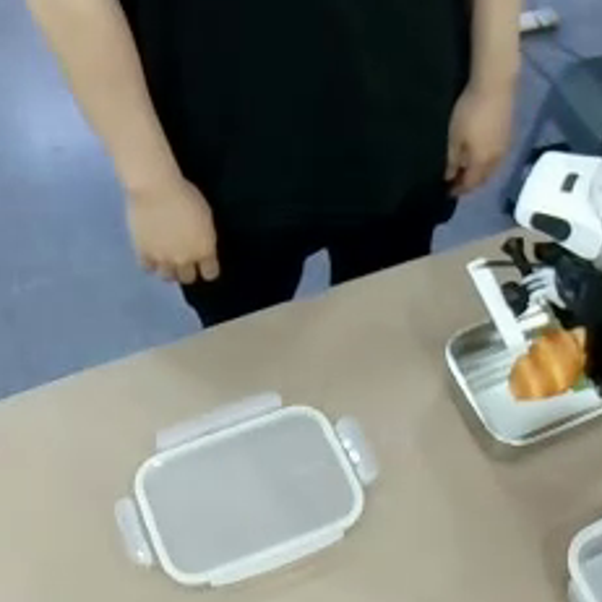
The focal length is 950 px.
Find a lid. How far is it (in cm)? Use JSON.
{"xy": [248, 499], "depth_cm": 83.2}
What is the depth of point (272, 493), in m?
0.833
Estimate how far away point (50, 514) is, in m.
0.832
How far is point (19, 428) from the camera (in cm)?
87.6
